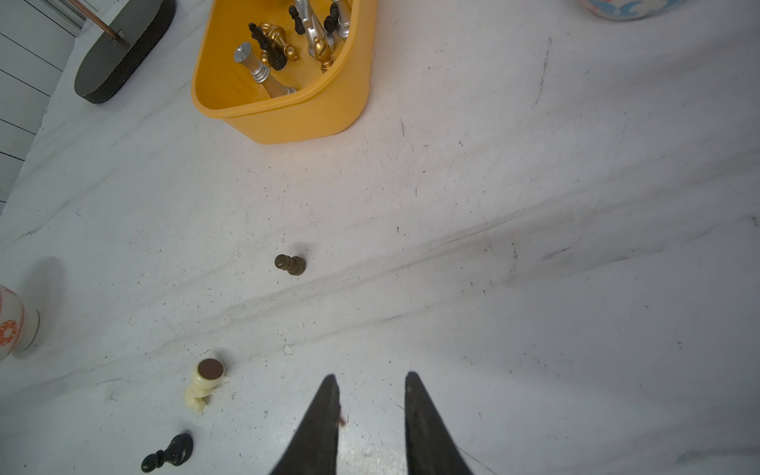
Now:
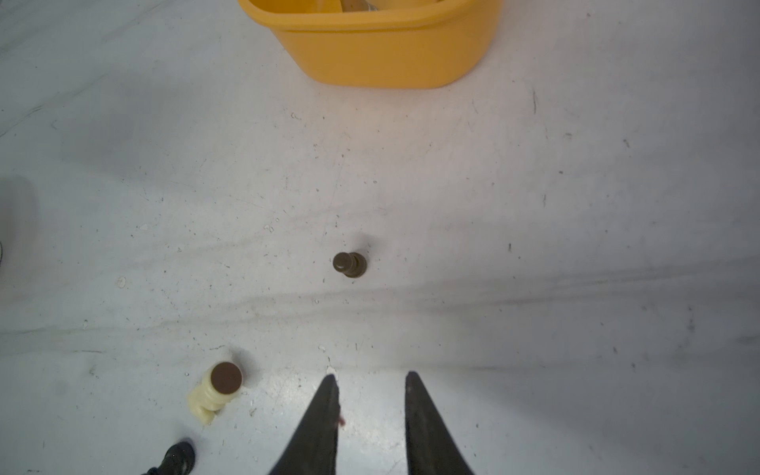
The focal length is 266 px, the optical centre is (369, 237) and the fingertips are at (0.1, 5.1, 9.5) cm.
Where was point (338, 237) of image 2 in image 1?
[285, 249]
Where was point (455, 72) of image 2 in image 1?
[348, 120]
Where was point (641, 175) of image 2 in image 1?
[472, 162]
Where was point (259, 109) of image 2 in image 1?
[226, 170]
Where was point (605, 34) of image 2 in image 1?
[440, 77]
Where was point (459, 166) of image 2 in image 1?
[360, 181]
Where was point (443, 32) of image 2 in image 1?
[323, 100]
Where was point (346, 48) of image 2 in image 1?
[271, 120]
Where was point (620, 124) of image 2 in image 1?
[456, 132]
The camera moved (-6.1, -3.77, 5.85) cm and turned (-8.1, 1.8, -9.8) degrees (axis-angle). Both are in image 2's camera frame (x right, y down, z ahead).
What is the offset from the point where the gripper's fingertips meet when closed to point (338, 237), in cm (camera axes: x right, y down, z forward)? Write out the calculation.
Same point in image 1: (285, 249)
Lens distortion: small
Without the rotation = (285, 249) rotated by (8.1, -1.8, 9.8) degrees = (277, 196)
Parallax in x = 277 − 338 = -61 px
Pixels from centre = 277 − 369 = -92 px
Depth = (focal length × move right − pixels from centre × move ahead) ÷ parallax = (266 × (-6.1) − (-92) × 5.85) ÷ (-61) = (-1622.6 − (-538.2)) ÷ (-61) = -1084.4 ÷ (-61) = 17.8 cm
Right of the camera = (x − centre x) × depth ÷ focal length = (338 − 369) × 17.8 ÷ 266 = -2.1 cm
Down from the camera = (y − centre y) × depth ÷ focal length = (237 − 237) × 17.8 ÷ 266 = 0.0 cm
Offset = (right, down, depth) − fingertips = (-2.1, 0.0, 17.8) − (0.1, 5.1, 9.5) = (-2.2, -5.1, 8.3) cm
Between the fingers? no
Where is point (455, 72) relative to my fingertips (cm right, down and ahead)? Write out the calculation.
Same point in image 1: (348, 120)
Lens distortion: small
Without the rotation = (348, 120) rotated by (8.1, -1.8, 9.8) degrees = (363, 69)
Parallax in x = 363 − 455 = -92 px
Pixels from centre = 363 − 369 = -6 px
Depth = (focal length × move right − pixels from centre × move ahead) ÷ parallax = (266 × (-6.1) − (-6) × 5.85) ÷ (-92) = (-1622.6 − (-35.1)) ÷ (-92) = -1587.5 ÷ (-92) = 17.3 cm
Right of the camera ≈ 5.6 cm
Down from the camera ≈ -10.0 cm
Offset = (right, down, depth) − fingertips = (5.6, -10.0, 17.3) − (0.1, 5.1, 9.5) = (5.5, -15.1, 7.8) cm
Between the fingers? no
